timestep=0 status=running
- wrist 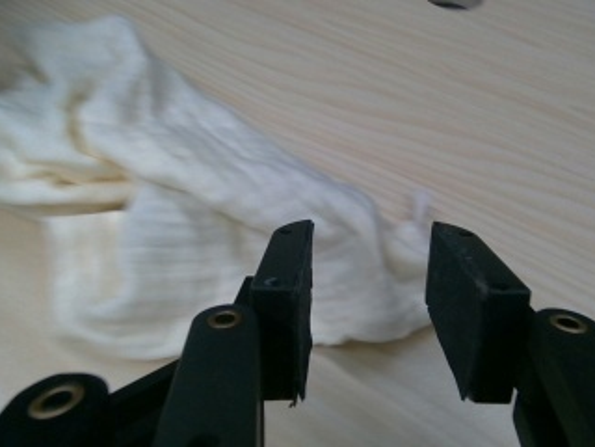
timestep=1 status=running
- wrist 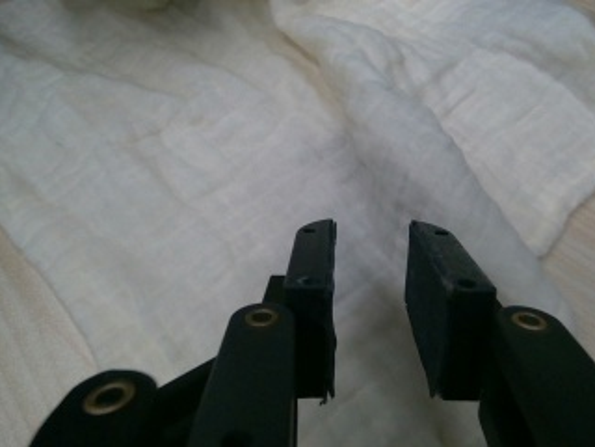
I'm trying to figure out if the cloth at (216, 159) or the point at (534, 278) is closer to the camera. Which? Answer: The point at (534, 278)
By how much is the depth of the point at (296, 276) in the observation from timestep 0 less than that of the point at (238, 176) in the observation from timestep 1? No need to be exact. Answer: 8 centimeters
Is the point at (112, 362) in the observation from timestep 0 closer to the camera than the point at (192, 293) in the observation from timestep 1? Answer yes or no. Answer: No
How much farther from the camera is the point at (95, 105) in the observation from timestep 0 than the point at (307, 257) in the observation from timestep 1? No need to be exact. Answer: 11 centimeters
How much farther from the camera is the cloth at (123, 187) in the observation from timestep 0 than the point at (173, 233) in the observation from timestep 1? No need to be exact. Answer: 4 centimeters
